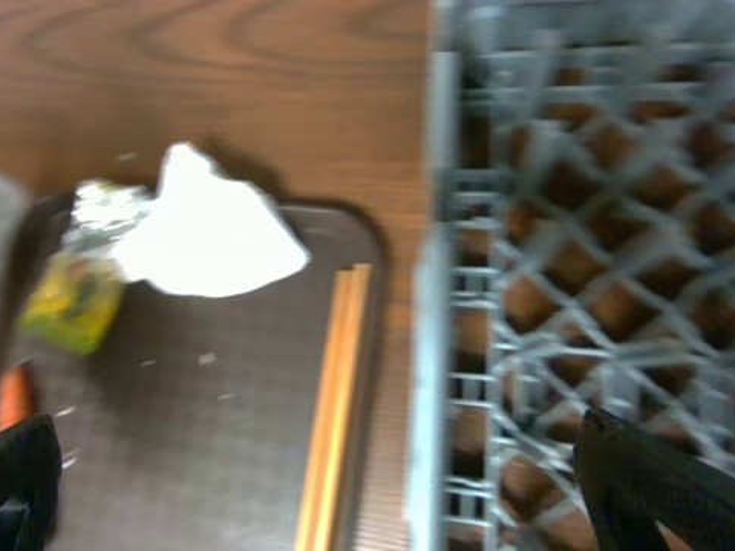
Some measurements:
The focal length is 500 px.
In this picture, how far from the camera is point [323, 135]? 377 mm
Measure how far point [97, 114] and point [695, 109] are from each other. 448 mm
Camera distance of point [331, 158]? 372 mm
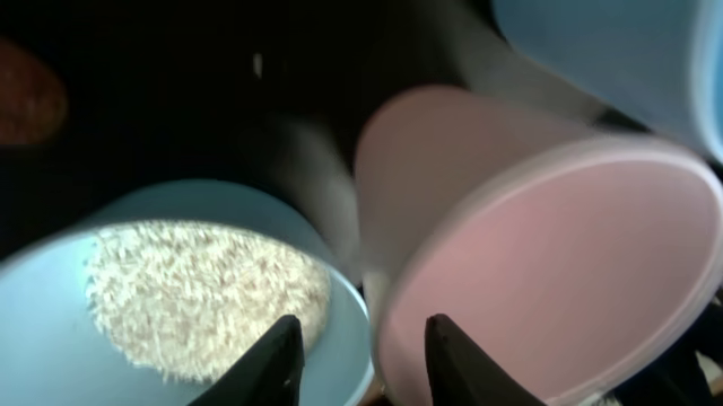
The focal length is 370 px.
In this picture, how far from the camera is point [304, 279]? 152 mm
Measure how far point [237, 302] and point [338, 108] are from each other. 90 mm
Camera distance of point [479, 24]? 125 mm
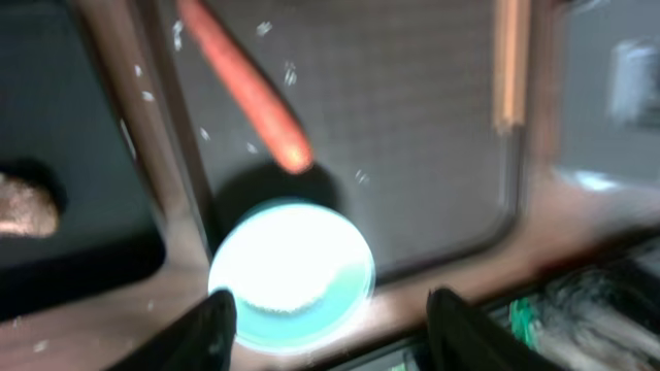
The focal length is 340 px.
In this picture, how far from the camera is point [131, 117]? 223 mm
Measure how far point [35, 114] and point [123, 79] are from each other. 57 mm
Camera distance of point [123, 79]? 215 mm
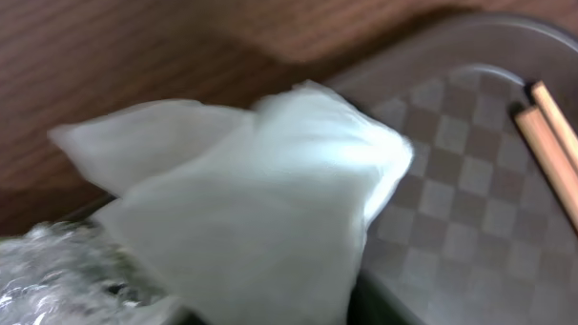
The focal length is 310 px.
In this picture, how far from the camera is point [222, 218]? 90 mm
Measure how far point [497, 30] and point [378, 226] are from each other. 87 mm
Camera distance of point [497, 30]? 116 mm
